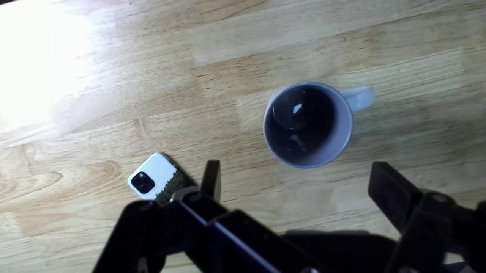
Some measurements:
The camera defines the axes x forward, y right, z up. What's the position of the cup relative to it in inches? (15.0, 3.4, 1.0)
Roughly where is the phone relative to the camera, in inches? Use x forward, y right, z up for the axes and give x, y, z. (16.3, -5.4, -2.2)
